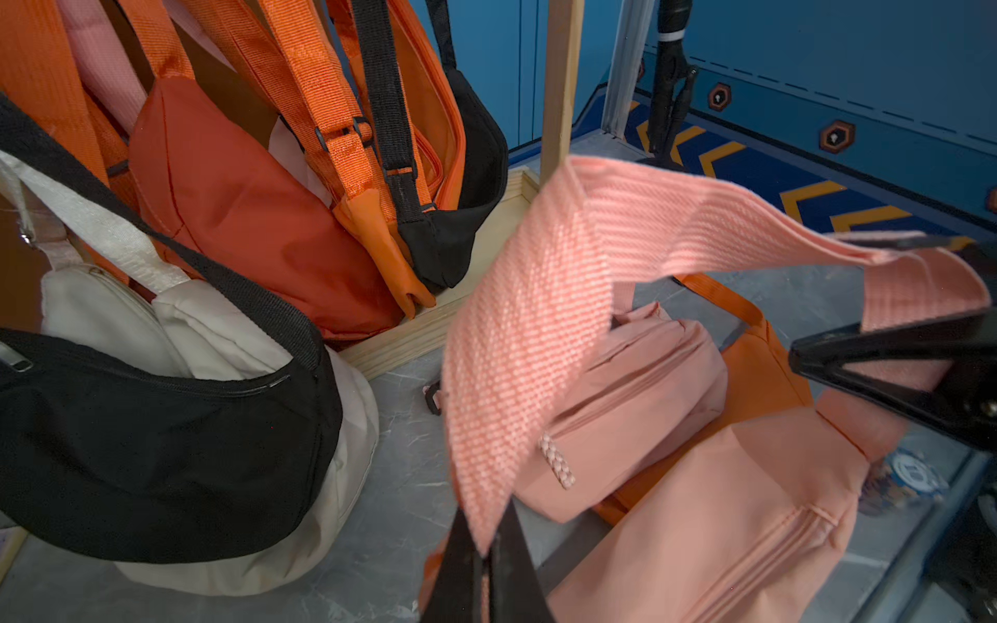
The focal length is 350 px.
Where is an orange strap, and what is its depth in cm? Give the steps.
Pixel: (150, 40)
Endpoints: (141, 47), (175, 30)
Span in pixels = √((175 - 141)² + (47 - 30)²) = 38 px
Physical span ≈ 2.6 cm
Depth = focal length · physical span / span in pixels = 350 · 2.6 / 38 = 23.9 cm
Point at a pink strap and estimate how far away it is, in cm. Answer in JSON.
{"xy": [109, 76], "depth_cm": 25.7}
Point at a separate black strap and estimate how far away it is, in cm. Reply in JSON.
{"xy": [441, 40], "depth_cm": 39.4}
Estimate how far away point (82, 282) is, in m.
0.26
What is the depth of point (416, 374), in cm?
43.8
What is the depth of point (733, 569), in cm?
21.6
